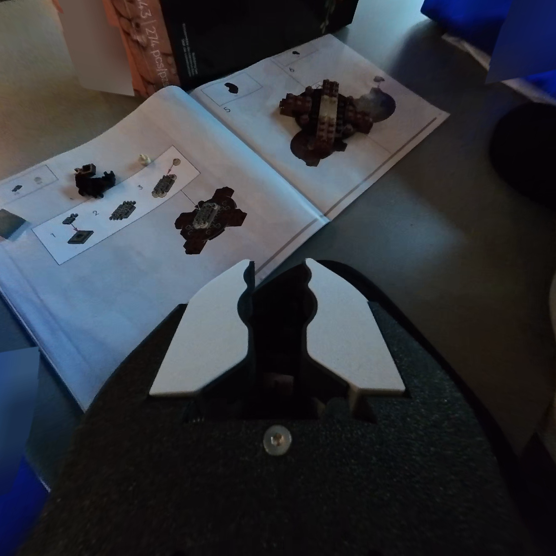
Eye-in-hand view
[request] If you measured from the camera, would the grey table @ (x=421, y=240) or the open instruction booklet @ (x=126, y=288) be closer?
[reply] open instruction booklet
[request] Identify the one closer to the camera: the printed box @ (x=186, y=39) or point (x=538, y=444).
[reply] point (x=538, y=444)
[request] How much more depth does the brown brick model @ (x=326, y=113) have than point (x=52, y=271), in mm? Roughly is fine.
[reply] 63
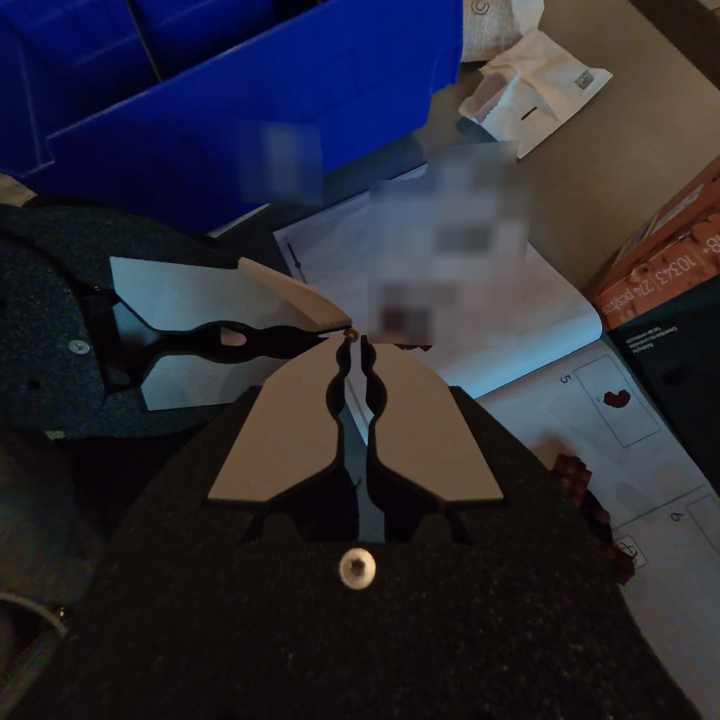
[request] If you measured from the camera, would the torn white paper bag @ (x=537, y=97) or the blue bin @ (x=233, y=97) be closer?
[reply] blue bin
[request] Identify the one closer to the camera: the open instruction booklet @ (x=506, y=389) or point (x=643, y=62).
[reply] open instruction booklet @ (x=506, y=389)
